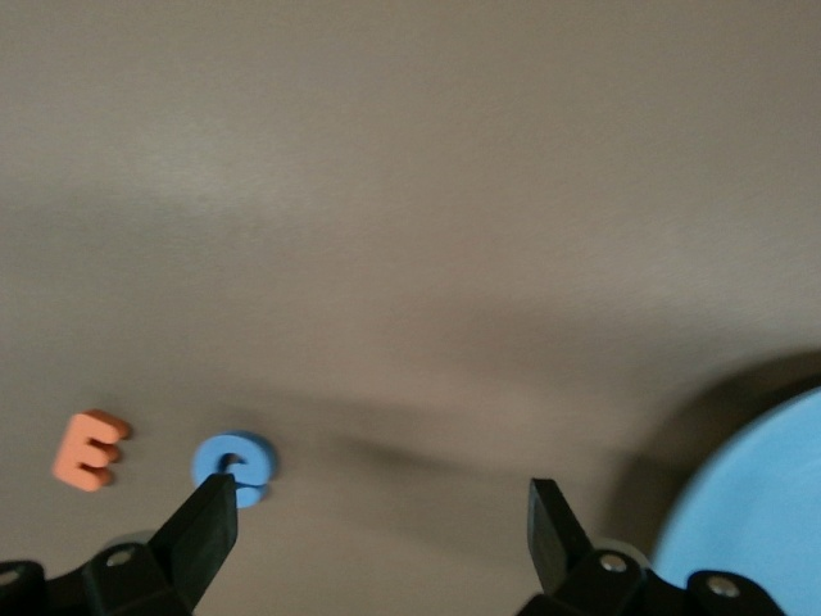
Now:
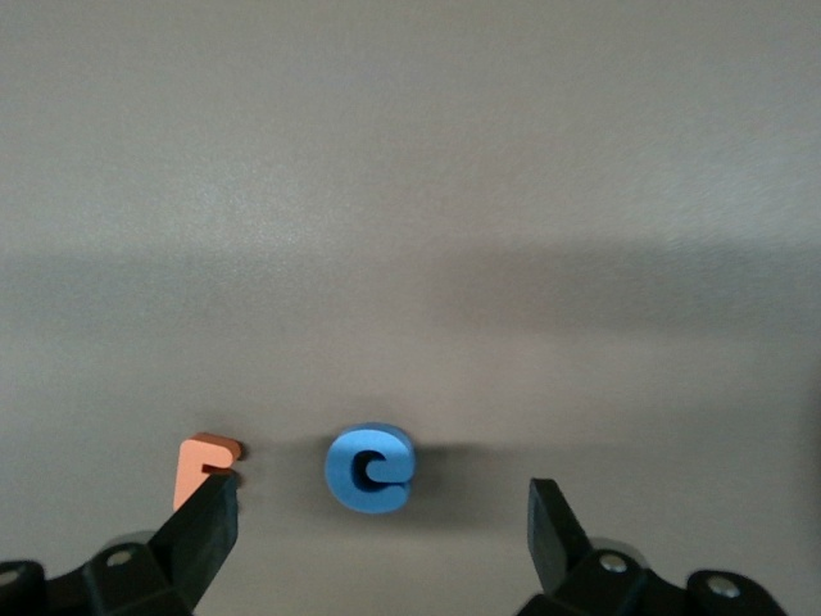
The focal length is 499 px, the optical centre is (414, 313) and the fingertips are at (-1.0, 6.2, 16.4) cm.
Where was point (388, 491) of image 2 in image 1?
[243, 491]
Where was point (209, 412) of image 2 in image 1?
[106, 391]
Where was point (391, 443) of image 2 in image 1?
[254, 452]
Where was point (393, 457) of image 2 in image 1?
[252, 463]
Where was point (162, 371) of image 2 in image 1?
[71, 348]
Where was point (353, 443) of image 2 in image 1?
[221, 445]
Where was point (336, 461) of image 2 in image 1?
[204, 457]
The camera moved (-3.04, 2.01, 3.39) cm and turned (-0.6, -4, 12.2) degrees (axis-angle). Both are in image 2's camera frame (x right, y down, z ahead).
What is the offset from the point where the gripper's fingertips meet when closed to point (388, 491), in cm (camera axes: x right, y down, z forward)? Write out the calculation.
Match in image 1: (243, 491)
Lens distortion: small
Without the rotation = (243, 491) rotated by (0.6, 4, -12.2) degrees = (321, 510)
Parallax in x = 321 - 388 = -67 px
Pixels from centre = 321 - 414 = -93 px
Depth = (focal length * move right - pixels from centre * move ahead) / parallax = (499 * (-3.04) - (-93) * 3.39) / (-67) = (-1516.96 - (-315.27)) / (-67) = -1201.69 / (-67) = 17.9 cm
Right of the camera = (x - centre x) * depth / focal length = (388 - 414) * 17.9 / 499 = -0.9 cm
Down from the camera = (y - centre y) * depth / focal length = (491 - 313) * 17.9 / 499 = 6.4 cm
Offset = (right, down, depth) - fingertips = (-0.9, 6.4, 17.9) - (-1.0, 6.2, 16.4) = (0.1, 0.2, 1.5) cm
Between the fingers? maybe
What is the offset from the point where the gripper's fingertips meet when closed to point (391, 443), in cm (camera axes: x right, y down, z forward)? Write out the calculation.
Match in image 1: (254, 452)
Lens distortion: small
Without the rotation = (254, 452) rotated by (0.6, 4, -12.2) degrees = (323, 470)
Parallax in x = 323 - 391 = -68 px
Pixels from centre = 323 - 414 = -91 px
Depth = (focal length * move right - pixels from centre * move ahead) / parallax = (499 * (-3.04) - (-91) * 3.39) / (-68) = (-1516.96 - (-308.49)) / (-68) = -1208.47 / (-68) = 17.8 cm
Right of the camera = (x - centre x) * depth / focal length = (391 - 414) * 17.8 / 499 = -0.8 cm
Down from the camera = (y - centre y) * depth / focal length = (443 - 313) * 17.8 / 499 = 4.6 cm
Offset = (right, down, depth) - fingertips = (-0.8, 4.6, 17.8) - (-1.0, 6.2, 16.4) = (0.2, -1.6, 1.4) cm
Between the fingers? no
